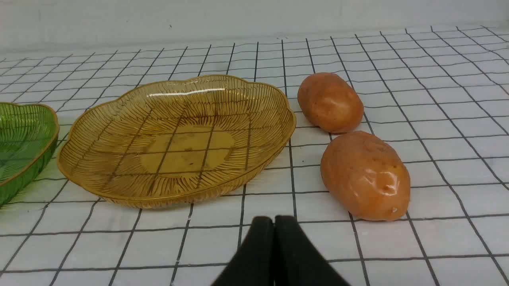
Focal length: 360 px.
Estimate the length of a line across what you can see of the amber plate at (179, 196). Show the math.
Real size: about 24.2 cm
Edges: (57, 160), (296, 124)
Apparent size = sqrt((296 - 57)^2 + (160 - 124)^2) = 242 px
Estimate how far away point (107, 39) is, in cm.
74.7
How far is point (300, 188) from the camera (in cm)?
35.4
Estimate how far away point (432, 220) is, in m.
0.310
